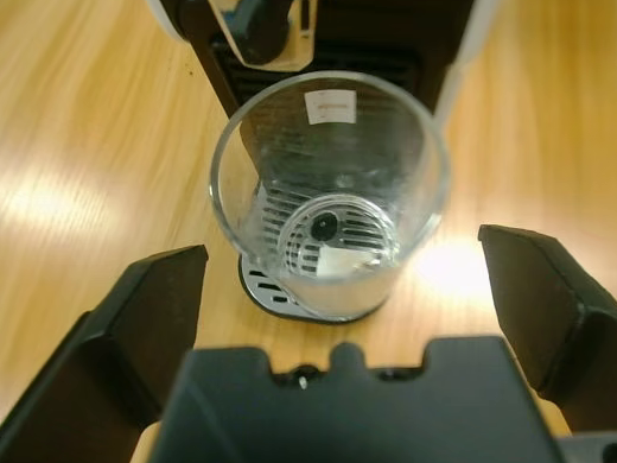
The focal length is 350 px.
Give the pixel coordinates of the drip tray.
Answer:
(268,289)

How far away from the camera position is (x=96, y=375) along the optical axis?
0.231ft

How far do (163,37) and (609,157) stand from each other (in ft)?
1.089

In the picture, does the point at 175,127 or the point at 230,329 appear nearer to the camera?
the point at 230,329

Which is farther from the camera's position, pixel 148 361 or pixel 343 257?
pixel 343 257

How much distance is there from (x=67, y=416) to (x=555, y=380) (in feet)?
0.325

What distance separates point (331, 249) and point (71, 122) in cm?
22.1

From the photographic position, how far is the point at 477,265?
0.651 feet

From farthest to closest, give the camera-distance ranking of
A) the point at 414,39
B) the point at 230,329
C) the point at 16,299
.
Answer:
1. the point at 16,299
2. the point at 230,329
3. the point at 414,39

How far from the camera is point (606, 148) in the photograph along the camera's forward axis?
0.710ft

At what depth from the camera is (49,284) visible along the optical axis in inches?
9.02

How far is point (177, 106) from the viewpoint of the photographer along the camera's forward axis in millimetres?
273

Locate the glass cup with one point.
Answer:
(331, 190)

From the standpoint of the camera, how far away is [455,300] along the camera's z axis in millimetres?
191

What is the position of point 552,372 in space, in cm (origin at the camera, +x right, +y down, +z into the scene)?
(5.5, 3.2, 7.2)

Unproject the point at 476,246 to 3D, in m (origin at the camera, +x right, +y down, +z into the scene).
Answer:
(0.101, 0.009, 0.203)

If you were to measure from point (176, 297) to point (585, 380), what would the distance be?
3.97 inches

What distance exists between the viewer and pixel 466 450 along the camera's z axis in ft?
0.119

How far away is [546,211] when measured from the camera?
205mm
